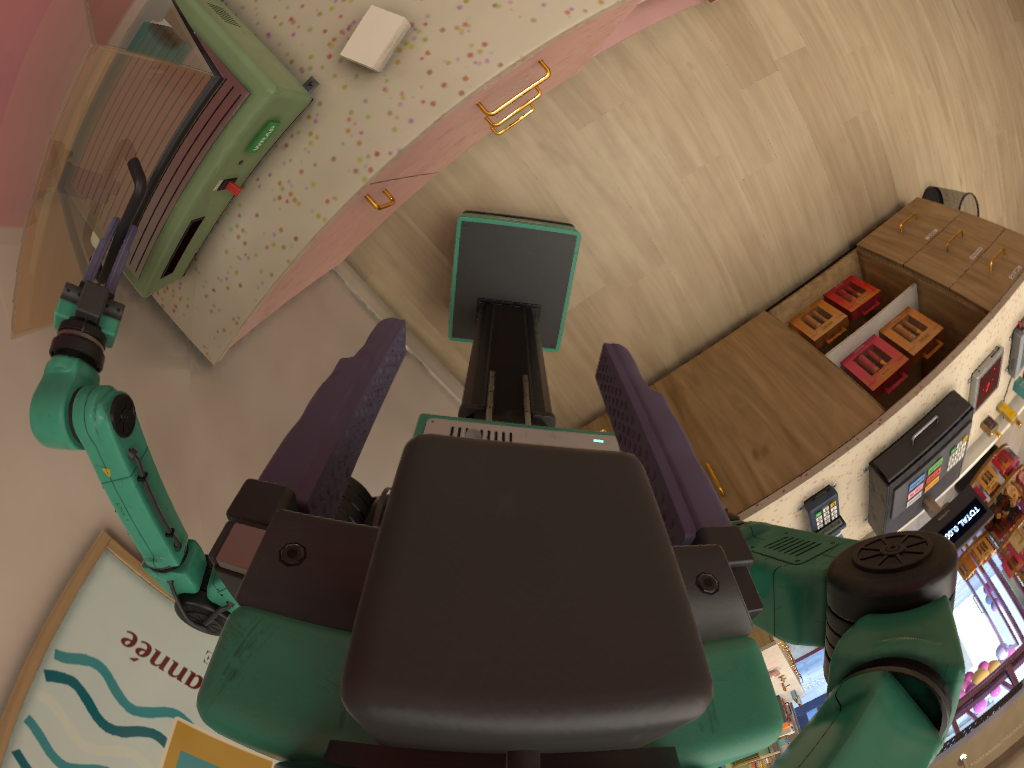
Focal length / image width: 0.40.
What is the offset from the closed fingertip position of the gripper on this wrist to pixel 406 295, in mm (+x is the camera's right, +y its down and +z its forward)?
(-418, -339, 1408)

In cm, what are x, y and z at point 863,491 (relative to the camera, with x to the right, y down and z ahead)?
(114.7, 35.1, 95.7)

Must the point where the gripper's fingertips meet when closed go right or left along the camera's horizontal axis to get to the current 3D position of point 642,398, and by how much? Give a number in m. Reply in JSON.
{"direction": "right", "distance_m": 0.046}

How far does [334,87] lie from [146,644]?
88.7 centimetres

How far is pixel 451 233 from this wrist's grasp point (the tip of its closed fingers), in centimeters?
141.5

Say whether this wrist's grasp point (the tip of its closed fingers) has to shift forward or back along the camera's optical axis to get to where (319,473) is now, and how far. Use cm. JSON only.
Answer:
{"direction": "back", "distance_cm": 8.5}

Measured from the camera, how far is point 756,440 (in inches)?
44.50

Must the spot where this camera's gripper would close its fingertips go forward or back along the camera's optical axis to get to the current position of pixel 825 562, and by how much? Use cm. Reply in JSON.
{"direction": "forward", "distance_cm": 3.4}

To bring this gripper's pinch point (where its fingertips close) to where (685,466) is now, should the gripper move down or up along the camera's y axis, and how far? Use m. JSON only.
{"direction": "down", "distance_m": 0.037}

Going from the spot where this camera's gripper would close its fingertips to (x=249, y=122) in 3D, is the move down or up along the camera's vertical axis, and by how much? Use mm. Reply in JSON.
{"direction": "up", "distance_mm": 333}

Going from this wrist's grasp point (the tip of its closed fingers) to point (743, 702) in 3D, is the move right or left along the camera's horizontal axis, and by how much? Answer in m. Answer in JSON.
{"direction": "right", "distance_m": 0.036}

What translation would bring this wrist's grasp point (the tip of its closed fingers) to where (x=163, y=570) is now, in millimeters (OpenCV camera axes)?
(-391, 226, 142)

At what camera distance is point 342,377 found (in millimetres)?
116

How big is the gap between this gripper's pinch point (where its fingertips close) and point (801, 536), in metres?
0.29

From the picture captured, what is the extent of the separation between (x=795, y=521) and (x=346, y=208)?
4.658 feet

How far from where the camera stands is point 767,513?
964 millimetres

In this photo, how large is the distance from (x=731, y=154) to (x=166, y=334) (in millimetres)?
1885

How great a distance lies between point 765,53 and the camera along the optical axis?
40.07 inches

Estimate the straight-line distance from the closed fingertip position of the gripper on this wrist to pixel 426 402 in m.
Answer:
1.35

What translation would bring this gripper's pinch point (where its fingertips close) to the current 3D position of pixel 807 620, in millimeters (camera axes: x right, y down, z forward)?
(202, 174, 24)
